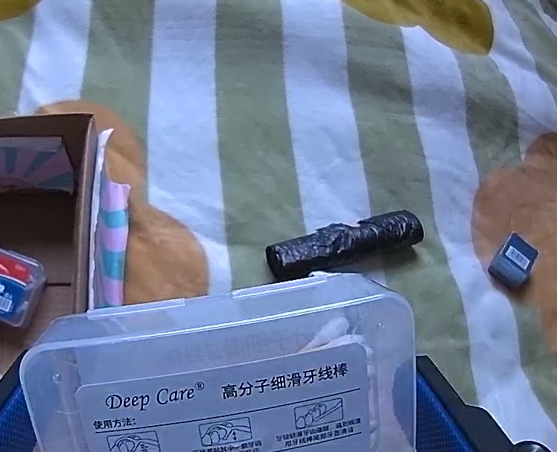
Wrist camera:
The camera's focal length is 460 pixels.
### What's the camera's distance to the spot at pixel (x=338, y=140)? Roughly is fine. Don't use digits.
Forty-eight centimetres.

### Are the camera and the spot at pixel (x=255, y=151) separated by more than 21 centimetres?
Yes.

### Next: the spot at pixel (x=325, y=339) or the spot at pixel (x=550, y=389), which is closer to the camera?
The spot at pixel (x=325, y=339).

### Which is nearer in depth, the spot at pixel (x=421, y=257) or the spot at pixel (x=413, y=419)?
The spot at pixel (x=413, y=419).

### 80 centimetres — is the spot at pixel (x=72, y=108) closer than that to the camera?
Yes.

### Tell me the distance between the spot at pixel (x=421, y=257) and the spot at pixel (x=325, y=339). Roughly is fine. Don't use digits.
Thirty-eight centimetres.

